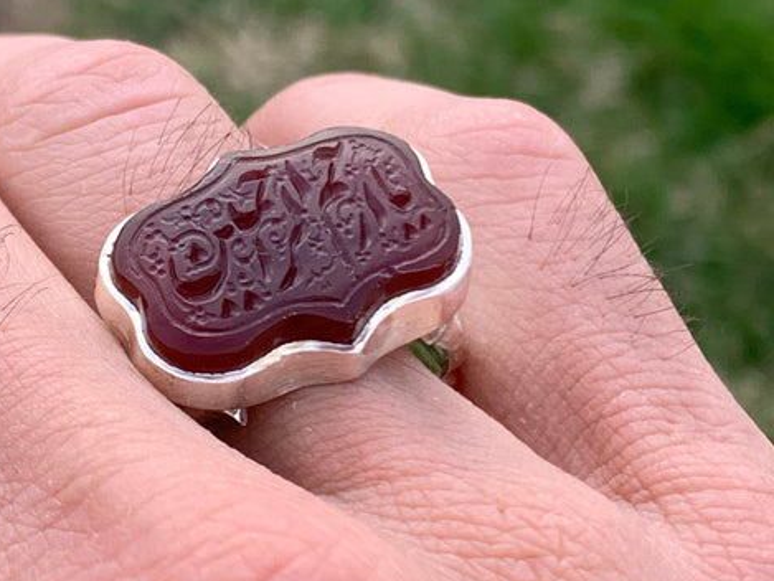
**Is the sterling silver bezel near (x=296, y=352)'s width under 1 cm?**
no

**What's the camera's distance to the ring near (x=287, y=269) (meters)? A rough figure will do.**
Roughly 0.12 m.

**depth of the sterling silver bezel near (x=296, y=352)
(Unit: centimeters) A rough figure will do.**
That's 12 cm.

